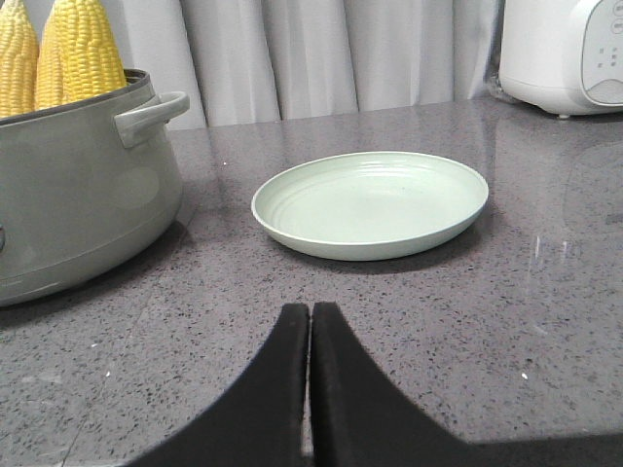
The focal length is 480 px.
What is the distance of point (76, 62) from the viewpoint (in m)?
0.388

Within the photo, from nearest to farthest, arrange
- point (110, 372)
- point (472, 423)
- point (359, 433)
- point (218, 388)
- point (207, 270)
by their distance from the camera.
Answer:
1. point (359, 433)
2. point (472, 423)
3. point (218, 388)
4. point (110, 372)
5. point (207, 270)

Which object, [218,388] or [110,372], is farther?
[110,372]

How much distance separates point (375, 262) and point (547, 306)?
117 millimetres

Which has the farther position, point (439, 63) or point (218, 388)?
point (439, 63)

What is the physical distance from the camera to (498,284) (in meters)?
0.317

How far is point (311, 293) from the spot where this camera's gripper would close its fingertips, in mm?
211

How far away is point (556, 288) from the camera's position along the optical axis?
30.7 cm

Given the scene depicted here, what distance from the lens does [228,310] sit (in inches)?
12.73

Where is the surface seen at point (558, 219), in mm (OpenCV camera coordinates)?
(198, 0, 388)

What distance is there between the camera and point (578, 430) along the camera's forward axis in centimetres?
21.5

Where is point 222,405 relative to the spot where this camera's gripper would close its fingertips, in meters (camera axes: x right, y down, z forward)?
(-0.014, -0.002, -0.047)

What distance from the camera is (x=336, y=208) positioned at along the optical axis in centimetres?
43.6

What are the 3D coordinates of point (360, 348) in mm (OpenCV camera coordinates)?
(10, 25, 93)

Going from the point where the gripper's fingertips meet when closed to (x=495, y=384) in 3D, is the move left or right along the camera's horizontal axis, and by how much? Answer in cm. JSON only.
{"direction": "right", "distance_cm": 9.2}

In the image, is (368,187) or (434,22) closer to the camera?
(368,187)

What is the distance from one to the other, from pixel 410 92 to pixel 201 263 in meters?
0.530

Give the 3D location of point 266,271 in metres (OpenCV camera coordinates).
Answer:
(-0.034, 0.040, 0.364)

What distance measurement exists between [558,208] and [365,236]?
0.166 meters

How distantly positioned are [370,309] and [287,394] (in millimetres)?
236

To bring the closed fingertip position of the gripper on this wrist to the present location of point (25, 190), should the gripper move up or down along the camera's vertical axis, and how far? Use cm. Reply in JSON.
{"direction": "up", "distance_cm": 4.8}

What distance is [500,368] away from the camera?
0.826 ft

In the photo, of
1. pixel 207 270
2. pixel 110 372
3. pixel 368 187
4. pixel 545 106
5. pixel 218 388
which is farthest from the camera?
pixel 545 106

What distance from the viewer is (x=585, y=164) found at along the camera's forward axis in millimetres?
485

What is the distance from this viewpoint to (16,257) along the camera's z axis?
313 millimetres

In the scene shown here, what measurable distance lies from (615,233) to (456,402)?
0.705 feet

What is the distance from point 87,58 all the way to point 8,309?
0.663 ft
